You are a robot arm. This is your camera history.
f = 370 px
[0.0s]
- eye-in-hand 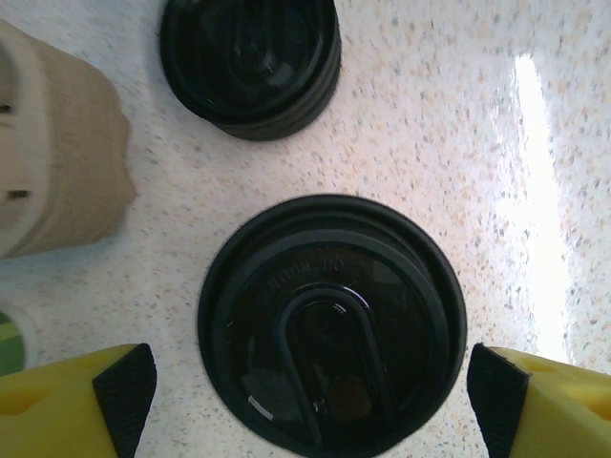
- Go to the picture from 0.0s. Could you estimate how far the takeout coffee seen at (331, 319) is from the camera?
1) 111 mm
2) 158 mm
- 1) 111 mm
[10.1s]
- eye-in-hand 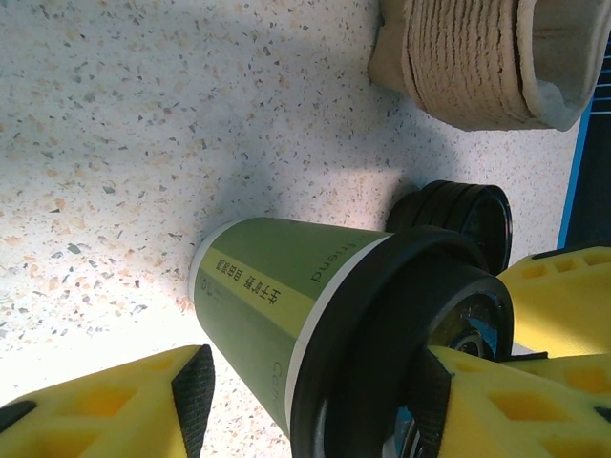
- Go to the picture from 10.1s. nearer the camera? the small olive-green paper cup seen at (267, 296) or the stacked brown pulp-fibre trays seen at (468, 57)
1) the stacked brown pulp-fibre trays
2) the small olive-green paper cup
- 2) the small olive-green paper cup
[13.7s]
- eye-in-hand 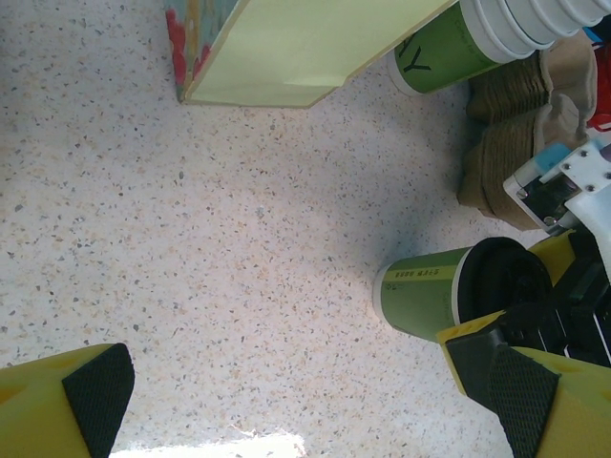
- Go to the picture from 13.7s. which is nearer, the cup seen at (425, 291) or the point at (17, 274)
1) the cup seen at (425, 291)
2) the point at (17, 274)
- 2) the point at (17, 274)
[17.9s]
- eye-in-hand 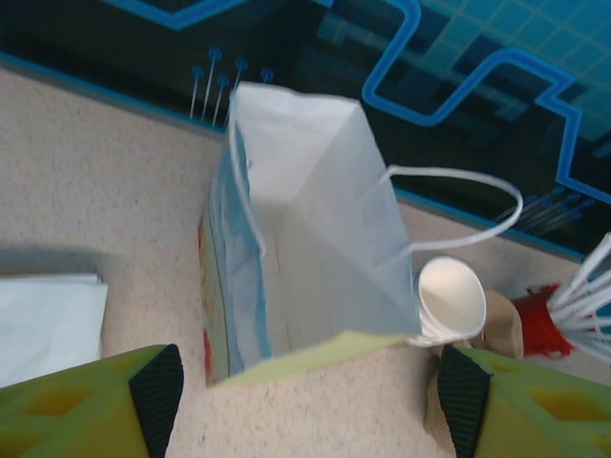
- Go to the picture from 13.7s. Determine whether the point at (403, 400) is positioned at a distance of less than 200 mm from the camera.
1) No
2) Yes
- 1) No
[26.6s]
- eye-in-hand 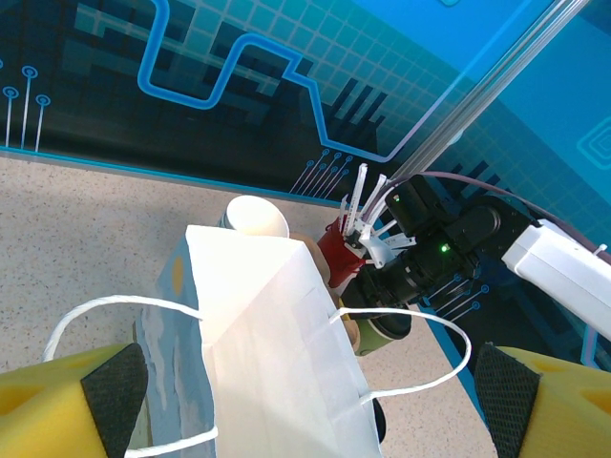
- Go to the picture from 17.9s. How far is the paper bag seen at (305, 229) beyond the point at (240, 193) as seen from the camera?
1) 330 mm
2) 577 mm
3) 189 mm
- 3) 189 mm
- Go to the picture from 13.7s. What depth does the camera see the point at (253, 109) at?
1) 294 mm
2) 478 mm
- 1) 294 mm
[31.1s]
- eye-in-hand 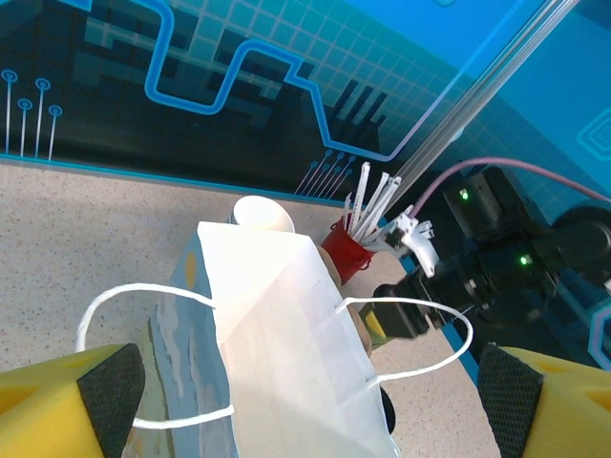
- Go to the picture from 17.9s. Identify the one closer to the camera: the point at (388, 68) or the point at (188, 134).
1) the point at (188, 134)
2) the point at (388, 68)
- 2) the point at (388, 68)
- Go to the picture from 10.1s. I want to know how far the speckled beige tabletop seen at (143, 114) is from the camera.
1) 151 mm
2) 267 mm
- 1) 151 mm
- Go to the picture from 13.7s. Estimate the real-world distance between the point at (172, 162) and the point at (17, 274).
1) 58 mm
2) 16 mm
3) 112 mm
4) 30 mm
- 3) 112 mm
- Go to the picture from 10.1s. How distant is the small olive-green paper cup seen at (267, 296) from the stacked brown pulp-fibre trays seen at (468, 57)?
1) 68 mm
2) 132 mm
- 2) 132 mm
